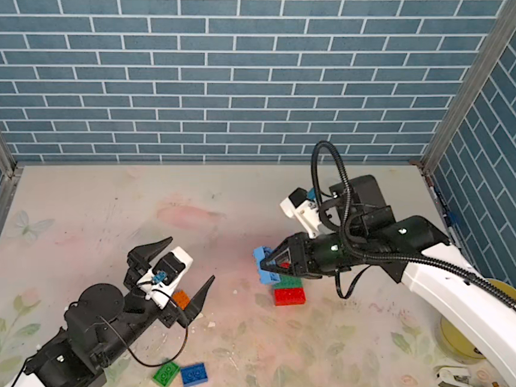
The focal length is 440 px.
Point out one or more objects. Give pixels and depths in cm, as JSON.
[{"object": "red lego brick", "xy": [283, 296], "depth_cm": 93.9}, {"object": "white small clip device", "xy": [453, 378], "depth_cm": 84.8}, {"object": "dark blue lego brick", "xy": [192, 375], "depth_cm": 85.9}, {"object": "green square lego brick", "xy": [166, 372], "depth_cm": 85.7}]
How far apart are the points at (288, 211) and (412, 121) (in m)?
0.636
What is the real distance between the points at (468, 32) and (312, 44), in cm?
34.4
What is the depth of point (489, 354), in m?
0.478
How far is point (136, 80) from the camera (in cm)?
106.4
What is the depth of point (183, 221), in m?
1.112
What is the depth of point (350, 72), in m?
1.047
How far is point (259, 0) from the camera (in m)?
0.913
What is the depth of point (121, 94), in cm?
109.2
